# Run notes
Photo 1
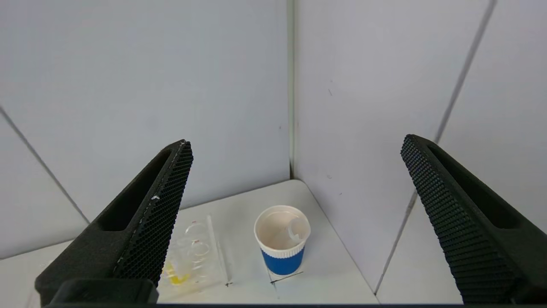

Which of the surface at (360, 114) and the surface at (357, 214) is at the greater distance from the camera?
That's the surface at (357, 214).
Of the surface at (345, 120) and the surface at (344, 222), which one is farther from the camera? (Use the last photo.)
The surface at (344, 222).
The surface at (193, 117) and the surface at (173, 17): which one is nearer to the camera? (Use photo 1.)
The surface at (173, 17) sits closer.
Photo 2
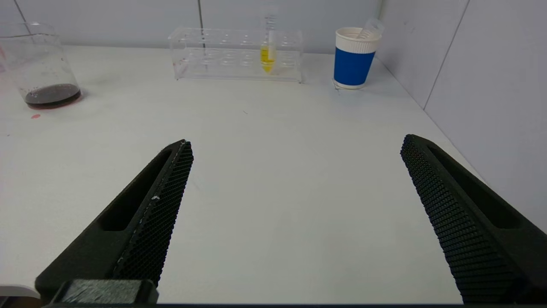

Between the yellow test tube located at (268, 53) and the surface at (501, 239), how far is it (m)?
Somewhere around 0.483 meters.
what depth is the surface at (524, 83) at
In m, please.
Looks like 0.278 meters.
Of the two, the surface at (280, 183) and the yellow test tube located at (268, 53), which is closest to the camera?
I'd say the surface at (280, 183).
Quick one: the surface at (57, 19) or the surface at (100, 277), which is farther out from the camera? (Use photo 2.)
Looks like the surface at (57, 19).
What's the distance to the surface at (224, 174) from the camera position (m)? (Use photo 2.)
0.317 meters from the camera.
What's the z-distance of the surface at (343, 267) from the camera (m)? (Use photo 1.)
The surface at (343, 267) sits about 0.437 meters away.
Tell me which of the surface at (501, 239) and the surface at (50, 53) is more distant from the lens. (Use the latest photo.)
The surface at (50, 53).
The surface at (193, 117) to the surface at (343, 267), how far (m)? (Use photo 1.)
That's roughly 0.340 meters.
